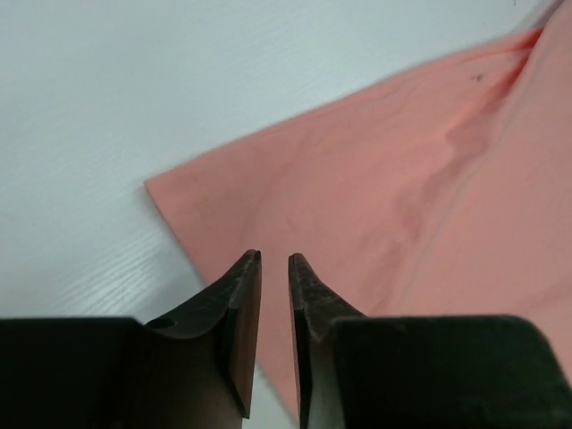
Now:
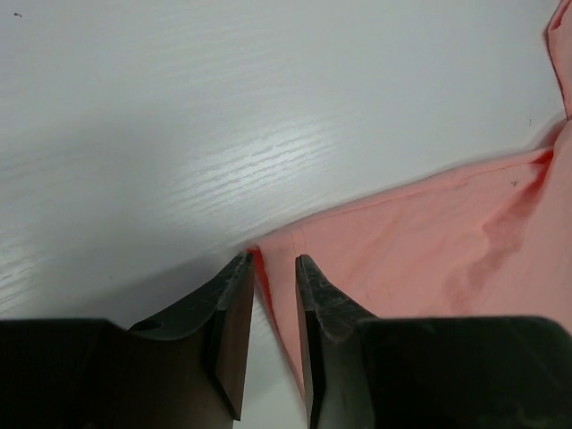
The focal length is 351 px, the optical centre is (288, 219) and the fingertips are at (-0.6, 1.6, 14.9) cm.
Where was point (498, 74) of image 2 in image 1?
out of view
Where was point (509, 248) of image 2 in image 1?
[476, 151]
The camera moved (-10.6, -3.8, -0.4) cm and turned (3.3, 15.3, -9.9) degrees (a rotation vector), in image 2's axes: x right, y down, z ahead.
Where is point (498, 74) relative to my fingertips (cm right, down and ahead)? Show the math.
Match in image 1: out of view, so can't triangulate
Depth by eye ~ 28.7 cm
Right of the camera ~ 17.4 cm
Down from the camera ~ -12.0 cm
Offset = (right, down, depth) - fingertips = (17.4, -12.0, 28.7) - (-0.6, 1.6, 14.9) = (18.0, -13.6, 13.8) cm
Would the fingertips close on that exact spot? no
